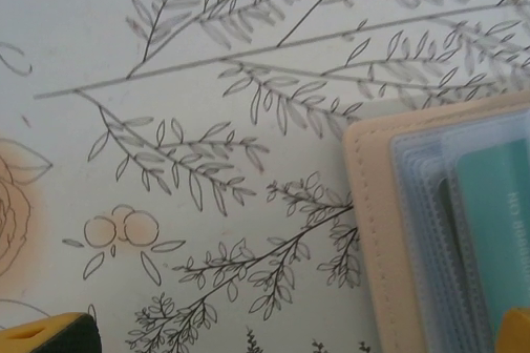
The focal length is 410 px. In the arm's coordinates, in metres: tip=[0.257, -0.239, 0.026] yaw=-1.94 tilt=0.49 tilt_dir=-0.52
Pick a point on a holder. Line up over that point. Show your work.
Holder: pixel (377, 241)
Going straight down, the gripper lands at: (291, 310)
Gap right in the picture: about 0.023 m
Gap up in the picture: about 0.018 m
Picture right, in the arm's axes = (cos(yaw), sin(yaw)) = (cos(-1.94), sin(-1.94)) = (-0.361, -0.933)
Picture up, in the arm's axes = (-sin(yaw), cos(yaw)) = (0.933, -0.361)
Move = gap right * picture right + gap up * picture up = 0.023 * (-0.361, -0.933) + 0.018 * (0.933, -0.361) = (0.008, -0.028) m
New position = tip + move = (0.257, -0.239) + (0.008, -0.028) = (0.265, -0.267) m
Length of the move = sqrt(0.008^2 + (-0.028)^2) = 0.029 m
Lined up already (within 0.02 m)? 0.029 >= 0.02, so no
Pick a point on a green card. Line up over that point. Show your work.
Green card: pixel (503, 230)
Going straight down, the gripper lands at: (291, 310)
Gap right in the picture: about 0.052 m
Gap up in the picture: about 0.021 m
Picture right, in the arm's axes = (cos(yaw), sin(yaw)) = (cos(-1.94), sin(-1.94)) = (-0.361, -0.933)
Picture up, in the arm's axes = (-sin(yaw), cos(yaw)) = (0.933, -0.361)
Move = gap right * picture right + gap up * picture up = 0.052 * (-0.361, -0.933) + 0.021 * (0.933, -0.361) = (0.001, -0.056) m
New position = tip + move = (0.257, -0.239) + (0.001, -0.056) = (0.258, -0.295) m
Length of the move = sqrt(0.001^2 + (-0.056)^2) = 0.056 m
Lined up already (within 0.02 m)? 0.056 >= 0.02, so no
